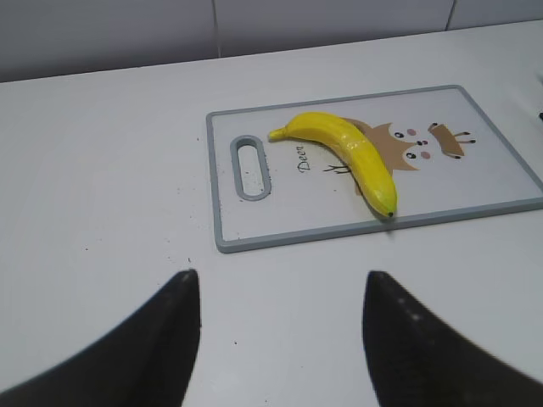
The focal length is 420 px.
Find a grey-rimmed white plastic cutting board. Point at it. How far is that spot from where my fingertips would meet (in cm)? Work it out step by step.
Where the fingertips would meet: pixel (281, 303), depth ≈ 12.0 cm
Grey-rimmed white plastic cutting board: pixel (223, 181), depth ≈ 48.3 cm
Forward = object depth − fingertip depth = 48.3 − 12.0 = 36.3 cm
Right of the fingertips ≈ -6.1 cm
Down from the fingertips ≈ -4.3 cm
Total distance = √(forward² + right² + down²) = √(36.3² + (-6.1)² + (-4.3)²) = 37.1 cm
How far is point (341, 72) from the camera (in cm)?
63.5
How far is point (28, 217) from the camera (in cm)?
45.4
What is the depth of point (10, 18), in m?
0.612
